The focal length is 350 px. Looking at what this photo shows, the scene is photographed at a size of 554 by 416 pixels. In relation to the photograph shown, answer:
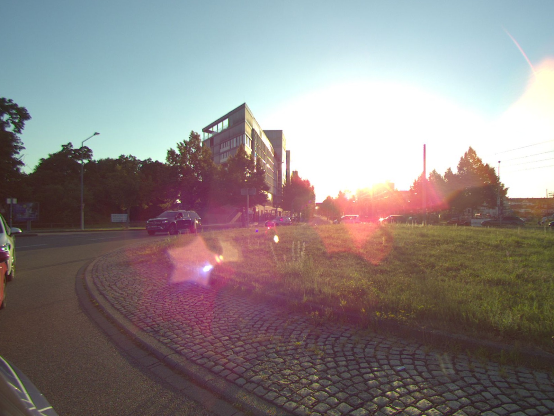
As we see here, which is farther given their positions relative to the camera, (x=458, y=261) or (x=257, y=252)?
(x=257, y=252)

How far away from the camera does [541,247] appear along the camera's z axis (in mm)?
10271

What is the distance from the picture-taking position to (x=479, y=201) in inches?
2550

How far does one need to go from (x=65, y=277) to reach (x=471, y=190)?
68.6 m

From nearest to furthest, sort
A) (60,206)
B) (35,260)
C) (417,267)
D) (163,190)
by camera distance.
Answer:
1. (417,267)
2. (35,260)
3. (163,190)
4. (60,206)

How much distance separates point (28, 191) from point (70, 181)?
14525mm

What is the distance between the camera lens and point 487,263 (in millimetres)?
7744

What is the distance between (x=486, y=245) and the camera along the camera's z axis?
10989 mm

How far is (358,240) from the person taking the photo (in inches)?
527

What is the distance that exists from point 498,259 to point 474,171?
70.8 m

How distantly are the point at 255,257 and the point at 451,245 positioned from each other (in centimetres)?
666

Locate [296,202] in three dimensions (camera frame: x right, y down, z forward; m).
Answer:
(4.06, -1.02, 71.31)

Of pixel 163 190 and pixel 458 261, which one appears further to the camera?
pixel 163 190

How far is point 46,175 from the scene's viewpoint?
193 ft

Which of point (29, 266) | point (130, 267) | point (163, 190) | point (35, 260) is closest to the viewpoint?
point (130, 267)

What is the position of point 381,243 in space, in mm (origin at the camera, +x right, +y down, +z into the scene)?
(3719, 1229, 12115)

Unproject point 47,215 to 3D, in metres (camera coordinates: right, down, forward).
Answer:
(-32.42, 1.09, 50.35)

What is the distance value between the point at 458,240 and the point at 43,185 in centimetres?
6674

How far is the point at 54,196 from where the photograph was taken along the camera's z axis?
167 ft

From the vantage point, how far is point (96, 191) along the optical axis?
217 ft

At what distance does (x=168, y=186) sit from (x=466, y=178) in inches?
2146

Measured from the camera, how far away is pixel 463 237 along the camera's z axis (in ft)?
44.8

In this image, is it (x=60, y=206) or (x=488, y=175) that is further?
(x=488, y=175)
